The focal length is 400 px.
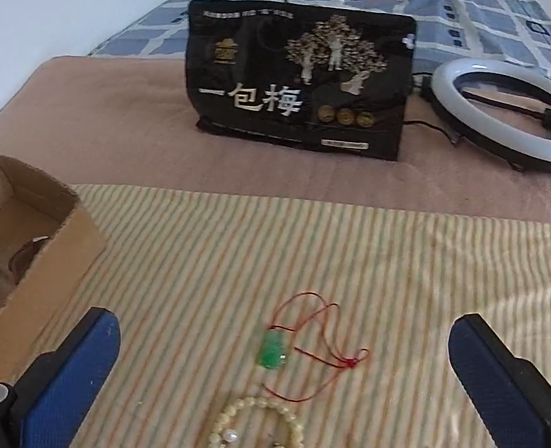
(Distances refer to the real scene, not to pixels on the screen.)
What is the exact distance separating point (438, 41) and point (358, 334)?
1.932 feet

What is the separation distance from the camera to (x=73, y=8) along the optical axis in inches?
24.44

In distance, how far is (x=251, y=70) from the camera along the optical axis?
0.38 metres

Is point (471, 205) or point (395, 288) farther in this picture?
point (471, 205)

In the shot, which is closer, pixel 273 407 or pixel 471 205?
pixel 273 407

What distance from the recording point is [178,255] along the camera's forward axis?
1.084ft

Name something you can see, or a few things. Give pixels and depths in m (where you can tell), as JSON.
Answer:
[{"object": "red cord", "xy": [349, 363]}, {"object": "black snack bag", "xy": [300, 79], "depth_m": 0.374}, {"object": "cream bead bracelet", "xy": [256, 438]}, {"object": "brown blanket", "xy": [123, 121], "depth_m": 0.476}, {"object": "striped cloth", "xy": [439, 263], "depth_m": 0.305}, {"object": "ring light", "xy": [518, 114]}]

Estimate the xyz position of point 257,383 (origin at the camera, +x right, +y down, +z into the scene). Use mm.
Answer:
(-12, 109, 257)

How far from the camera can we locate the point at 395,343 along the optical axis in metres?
0.27

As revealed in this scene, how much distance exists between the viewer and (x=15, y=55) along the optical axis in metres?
0.53

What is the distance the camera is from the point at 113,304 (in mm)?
302

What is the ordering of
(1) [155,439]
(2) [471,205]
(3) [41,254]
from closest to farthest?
(1) [155,439]
(3) [41,254]
(2) [471,205]

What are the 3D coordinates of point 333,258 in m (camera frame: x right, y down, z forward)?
(0.047, 0.028, 0.319)

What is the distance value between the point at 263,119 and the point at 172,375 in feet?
0.88

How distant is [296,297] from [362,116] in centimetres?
18.3

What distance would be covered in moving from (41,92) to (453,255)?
0.63 metres

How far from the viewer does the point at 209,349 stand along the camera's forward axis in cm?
27.4

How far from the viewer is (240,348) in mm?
275
